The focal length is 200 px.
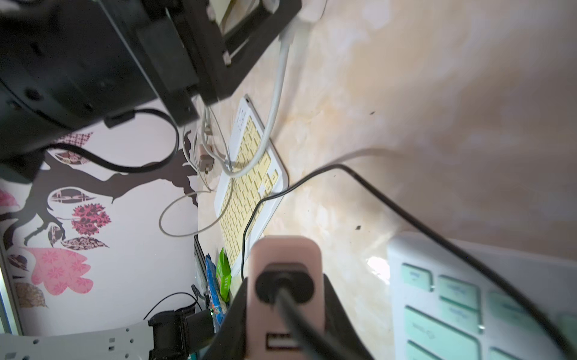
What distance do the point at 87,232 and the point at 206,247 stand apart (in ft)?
1.09

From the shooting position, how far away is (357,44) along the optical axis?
0.13m

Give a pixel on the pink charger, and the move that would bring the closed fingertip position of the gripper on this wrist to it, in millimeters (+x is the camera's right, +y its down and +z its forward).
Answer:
(285,252), offset (1, -25, -25)

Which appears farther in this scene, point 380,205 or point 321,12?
point 321,12

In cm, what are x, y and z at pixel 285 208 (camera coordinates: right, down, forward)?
(0.4, 3.4, 21.0)

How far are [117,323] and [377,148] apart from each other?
3.013ft

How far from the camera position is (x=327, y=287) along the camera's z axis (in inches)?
3.32

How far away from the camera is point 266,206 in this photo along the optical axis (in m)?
0.24

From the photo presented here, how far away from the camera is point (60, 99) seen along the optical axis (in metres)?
0.10

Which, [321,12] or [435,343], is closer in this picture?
[435,343]

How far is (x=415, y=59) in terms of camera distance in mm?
103

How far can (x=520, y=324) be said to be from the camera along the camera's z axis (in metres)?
0.07

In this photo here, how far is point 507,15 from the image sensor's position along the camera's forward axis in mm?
77

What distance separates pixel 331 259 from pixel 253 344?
106 mm

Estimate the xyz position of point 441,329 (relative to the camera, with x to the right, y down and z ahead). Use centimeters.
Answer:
(7.5, 6.9, 9.5)

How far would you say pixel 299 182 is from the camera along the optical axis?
188 millimetres

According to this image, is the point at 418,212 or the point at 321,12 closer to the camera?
the point at 418,212

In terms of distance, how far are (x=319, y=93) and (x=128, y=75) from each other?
125mm
